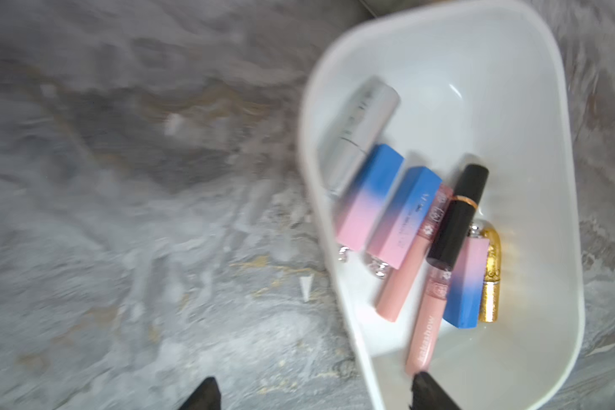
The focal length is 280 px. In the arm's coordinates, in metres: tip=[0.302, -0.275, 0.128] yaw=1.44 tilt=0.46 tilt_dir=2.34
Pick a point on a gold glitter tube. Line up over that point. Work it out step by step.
Gold glitter tube: at (488, 310)
Spot straight below the gripper: (270, 285)
Offset right in the picture ≈ 0.177 m
Offset up in the picture ≈ -0.031 m
Picture right, in the arm's axes = (cos(yaw), sin(yaw)) = (cos(1.44), sin(1.44)) = (0.130, 0.991)
Picture up, in the arm's axes = (-sin(yaw), cos(yaw)) = (-0.991, 0.130)
Move = offset right · picture right + offset up · picture up = 0.177 · (0.130, 0.991) + (-0.031) · (-0.991, 0.130) = (0.054, 0.171) m
Goal = tip + move = (0.302, -0.275) + (0.054, 0.171) = (0.356, -0.104) m
Length of the move = √(0.054² + 0.171²) = 0.179 m
Lined up to begin with (within 0.02 m)? 0.179 ≥ 0.02, so no
